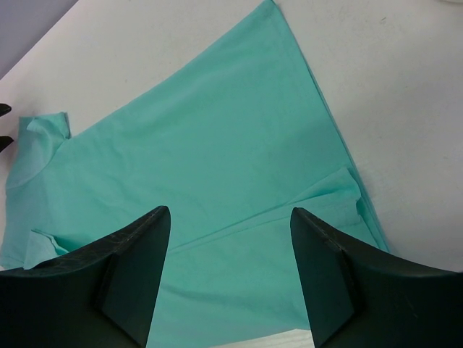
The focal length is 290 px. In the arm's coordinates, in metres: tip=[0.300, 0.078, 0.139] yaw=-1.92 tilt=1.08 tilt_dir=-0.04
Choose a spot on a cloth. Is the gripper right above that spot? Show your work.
Cloth: at (232, 144)
Where the gripper would land: (298, 209)
Offset right in the picture ≈ -0.070 m
Offset up in the picture ≈ 0.069 m
Picture right, in the arm's axes = (cos(yaw), sin(yaw)) = (cos(-1.92), sin(-1.92)) = (-0.342, -0.940)
Picture up, in the arm's axes = (-sin(yaw), cos(yaw)) = (0.940, -0.342)
Move = offset right × picture right + offset up × picture up = -0.070 × (-0.342, -0.940) + 0.069 × (0.940, -0.342) = (0.089, 0.042) m
New position = tip + move = (0.300, 0.078) + (0.089, 0.042) = (0.389, 0.120) m
Distance to move = √(0.089² + 0.042²) = 0.098 m
Lined up (within 0.02 m)? 0.098 ≥ 0.02, so no
